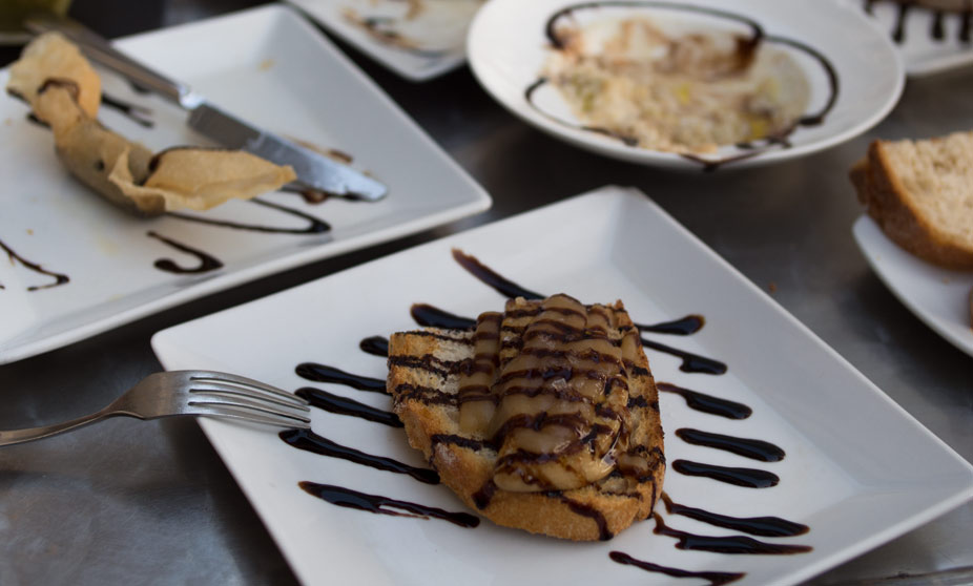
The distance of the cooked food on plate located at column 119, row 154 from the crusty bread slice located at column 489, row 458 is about 22.2 cm.
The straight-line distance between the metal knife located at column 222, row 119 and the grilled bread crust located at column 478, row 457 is 24.6 cm.
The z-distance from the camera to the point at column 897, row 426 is 43.2 cm.
